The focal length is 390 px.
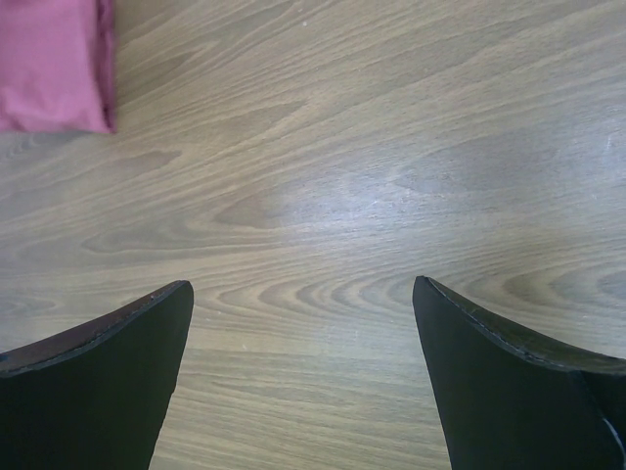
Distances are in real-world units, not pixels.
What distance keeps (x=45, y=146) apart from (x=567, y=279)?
554 millimetres

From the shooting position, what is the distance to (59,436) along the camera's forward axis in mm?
73

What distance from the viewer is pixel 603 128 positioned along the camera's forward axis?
0.592 feet

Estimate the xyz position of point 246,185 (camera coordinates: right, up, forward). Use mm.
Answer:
(-53, 40, 300)

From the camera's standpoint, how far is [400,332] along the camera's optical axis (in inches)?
9.38

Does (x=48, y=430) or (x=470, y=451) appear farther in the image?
(x=470, y=451)

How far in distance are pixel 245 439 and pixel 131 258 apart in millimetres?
205

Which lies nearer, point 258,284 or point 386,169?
point 386,169

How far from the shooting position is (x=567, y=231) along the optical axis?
19.0cm

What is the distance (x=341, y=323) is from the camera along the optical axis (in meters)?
0.26

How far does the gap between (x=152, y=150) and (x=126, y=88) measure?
0.08 m

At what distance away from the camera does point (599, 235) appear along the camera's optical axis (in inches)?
7.20

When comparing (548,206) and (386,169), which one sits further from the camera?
(386,169)

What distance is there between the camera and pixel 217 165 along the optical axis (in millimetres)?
316

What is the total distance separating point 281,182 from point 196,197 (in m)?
0.09

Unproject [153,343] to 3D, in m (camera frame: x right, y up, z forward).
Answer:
(-0.048, -0.031, 0.113)

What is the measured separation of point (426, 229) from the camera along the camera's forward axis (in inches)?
8.94

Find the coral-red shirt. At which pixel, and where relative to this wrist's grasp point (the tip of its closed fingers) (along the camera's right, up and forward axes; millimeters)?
(54, 64), offset (-255, 192, 232)
